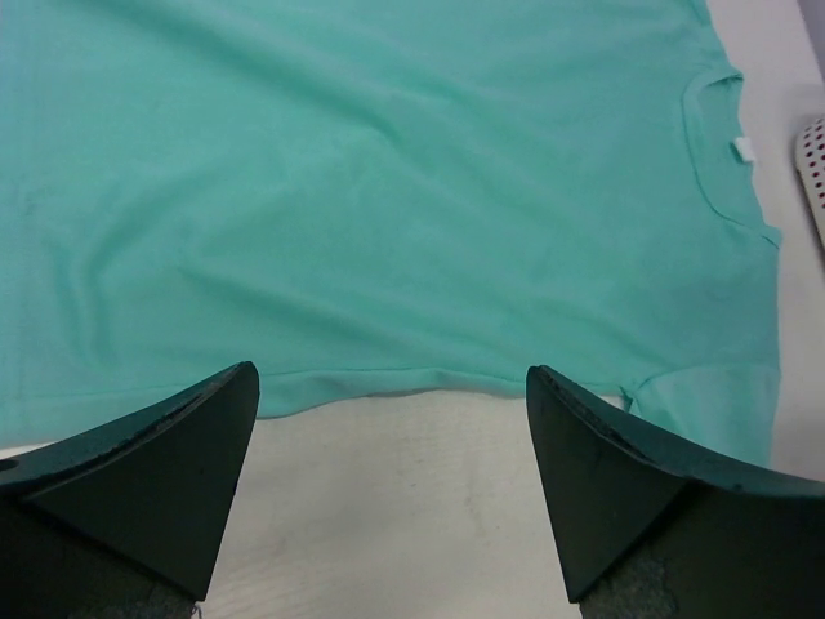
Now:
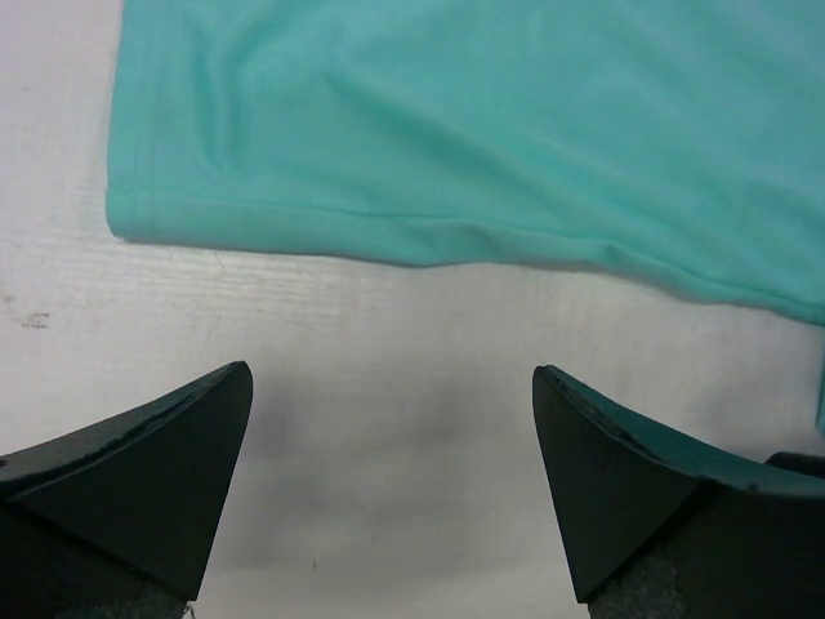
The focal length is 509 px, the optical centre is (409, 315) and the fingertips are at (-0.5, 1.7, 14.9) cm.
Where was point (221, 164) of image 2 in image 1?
[91, 361]
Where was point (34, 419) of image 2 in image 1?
out of view
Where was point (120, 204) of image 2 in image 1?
out of view
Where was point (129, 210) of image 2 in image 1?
[2, 423]
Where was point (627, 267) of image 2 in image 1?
[454, 385]
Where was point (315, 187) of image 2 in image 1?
[180, 366]
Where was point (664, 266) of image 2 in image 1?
[483, 378]
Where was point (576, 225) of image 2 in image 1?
[410, 358]
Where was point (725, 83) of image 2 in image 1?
[506, 226]
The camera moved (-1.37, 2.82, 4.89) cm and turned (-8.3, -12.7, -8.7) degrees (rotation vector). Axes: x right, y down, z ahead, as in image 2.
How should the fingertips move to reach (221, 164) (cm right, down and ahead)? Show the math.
Match in image 1: (91, 361)
Lens distortion: small
Corrected for the turn = (91, 361) rotated by (8.3, 12.7, 8.7) degrees = (232, 250)
Parallax in y = 250 - 164 = 86 px
Pixels from centre = 250 - 315 = -65 px
Depth = (focal length * move down - pixels from centre * move ahead) / parallax = (509 * 2.82 - (-65) * 4.89) / 86 = (1435.38 - (-317.85)) / 86 = 1753.23 / 86 = 20.4 cm
Right of the camera = (x - centre x) * depth / focal length = (221 - 409) * 20.4 / 509 = -7.5 cm
Down from the camera = (y - centre y) * depth / focal length = (164 - 315) * 20.4 / 509 = -6.1 cm
From the fingertips = (right, down, depth) - fingertips = (-7.5, -6.1, 20.4) - (-0.5, 1.7, 14.9) = (-7.0, -7.8, 5.5) cm
Between the fingers? no
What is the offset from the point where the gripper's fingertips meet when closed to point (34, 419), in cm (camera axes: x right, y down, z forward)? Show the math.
Match in image 1: out of view, so can't triangulate
Estimated depth: about 18.7 cm
Right of the camera: about -14.0 cm
Down from the camera: about 3.9 cm
From the fingertips = (right, down, depth) - fingertips = (-14.0, 3.9, 18.7) - (-0.5, 1.7, 14.9) = (-13.5, 2.2, 3.8) cm
Between the fingers? no
